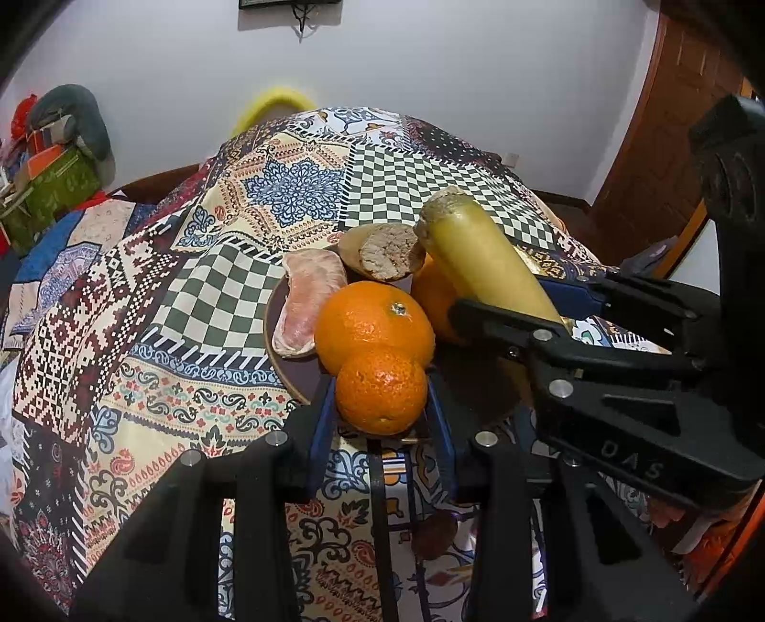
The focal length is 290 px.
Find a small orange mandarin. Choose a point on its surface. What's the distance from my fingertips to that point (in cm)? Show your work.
Where the fingertips would meet: at (382, 385), depth ≈ 13.1 cm
Small orange mandarin: at (381, 389), depth ≈ 10.1 cm
Forward = object depth - fingertip depth = 10.1 - 13.1 = -3.0 cm
Right of the fingertips ≈ 0.0 cm
Down from the fingertips ≈ -0.6 cm
Total distance = sqrt(forward^2 + right^2 + down^2) = sqrt((-3.0)^2 + 0.0^2 + (-0.6)^2) = 3.1 cm
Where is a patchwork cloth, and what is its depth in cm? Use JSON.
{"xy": [144, 361], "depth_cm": 12.9}
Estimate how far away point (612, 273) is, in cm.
12.2
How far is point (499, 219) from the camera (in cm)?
30.9
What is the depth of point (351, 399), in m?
0.10
